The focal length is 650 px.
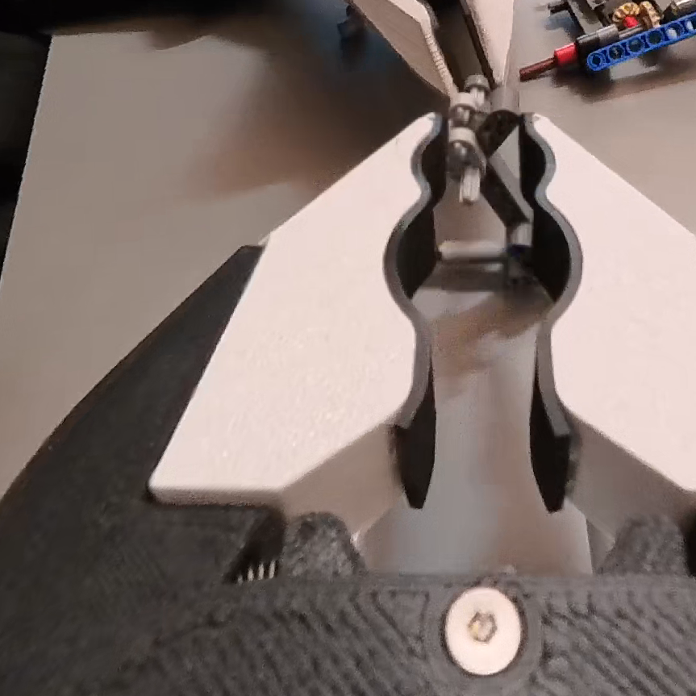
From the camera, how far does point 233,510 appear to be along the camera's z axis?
0.071 metres

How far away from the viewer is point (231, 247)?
24.2 centimetres

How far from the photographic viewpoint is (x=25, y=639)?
2.63 inches

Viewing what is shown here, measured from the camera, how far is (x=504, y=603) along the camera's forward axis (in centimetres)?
5.7

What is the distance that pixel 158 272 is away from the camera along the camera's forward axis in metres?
0.246

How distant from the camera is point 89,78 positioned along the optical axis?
0.319 metres

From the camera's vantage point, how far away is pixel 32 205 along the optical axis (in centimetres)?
28.1

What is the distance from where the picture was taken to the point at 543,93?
0.777 feet

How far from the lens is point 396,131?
0.249 m
